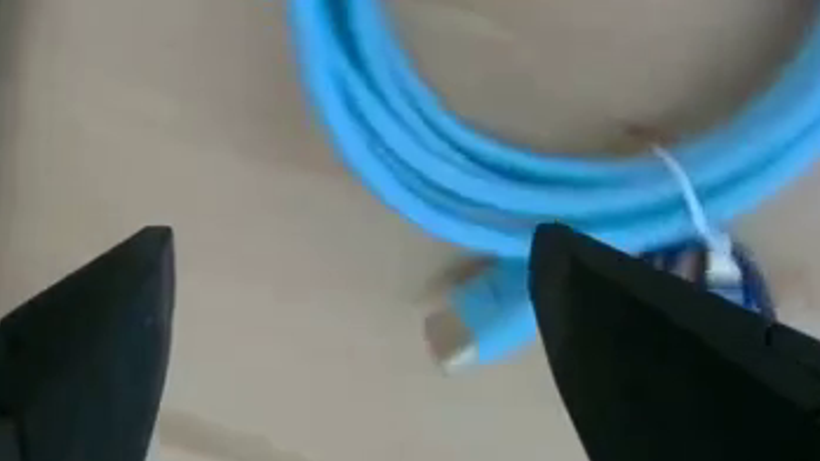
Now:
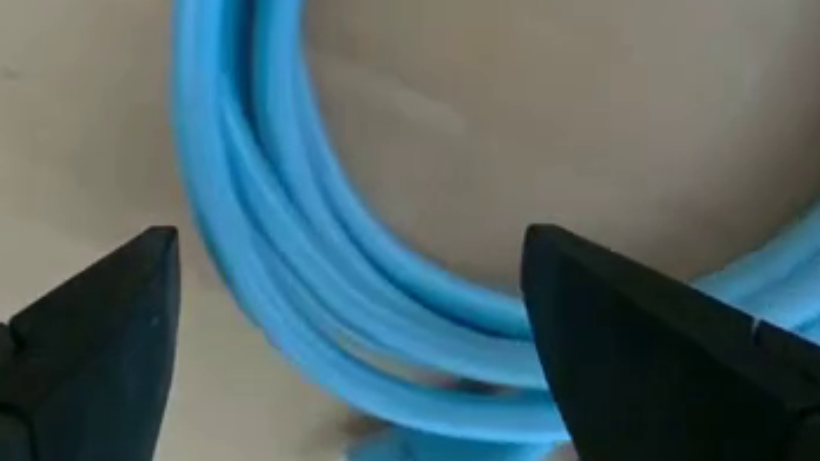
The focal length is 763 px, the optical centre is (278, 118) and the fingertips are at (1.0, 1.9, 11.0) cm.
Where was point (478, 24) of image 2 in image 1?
out of view
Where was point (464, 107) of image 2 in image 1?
[505, 17]
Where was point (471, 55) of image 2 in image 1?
out of view
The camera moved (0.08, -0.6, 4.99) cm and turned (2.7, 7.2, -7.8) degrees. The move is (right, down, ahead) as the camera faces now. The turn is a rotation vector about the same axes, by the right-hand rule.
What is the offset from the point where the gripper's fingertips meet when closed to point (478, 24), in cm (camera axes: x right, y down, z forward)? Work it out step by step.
In image 1: out of view, so can't triangulate
Depth ≈ 11.9 cm
Right of the camera = (x - centre x) · depth / focal length = (478 - 278) · 11.9 / 763 = 3.1 cm
Down from the camera = (y - centre y) · depth / focal length = (24 - 118) · 11.9 / 763 = -1.5 cm
From the fingertips = (right, down, depth) - fingertips = (3.1, -1.5, 11.9) - (1.0, 1.9, 11.0) = (2.1, -3.4, 0.9) cm
Between the fingers? no
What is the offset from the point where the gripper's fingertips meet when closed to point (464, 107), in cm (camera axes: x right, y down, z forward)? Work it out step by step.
In image 1: (505, 17)
Lens distortion: small
Corrected for the turn = (505, 17) rotated by (-2.7, -7.2, 7.8) degrees = (412, 80)
Parallax in x = 412 - 464 = -52 px
Pixels from centre = 412 - 278 = 134 px
Depth = (focal length · move right - pixels from centre · move ahead) / parallax = (763 · 0.08 - 134 · 4.99) / (-52) = (61.04 - 668.66) / (-52) = -607.62 / (-52) = 11.7 cm
Right of the camera = (x - centre x) · depth / focal length = (464 - 278) · 11.7 / 763 = 2.9 cm
Down from the camera = (y - centre y) · depth / focal length = (107 - 118) · 11.7 / 763 = -0.2 cm
From the fingertips = (right, down, depth) - fingertips = (2.9, -0.2, 11.7) - (1.0, 1.9, 11.0) = (1.9, -2.1, 0.7) cm
Between the fingers? maybe
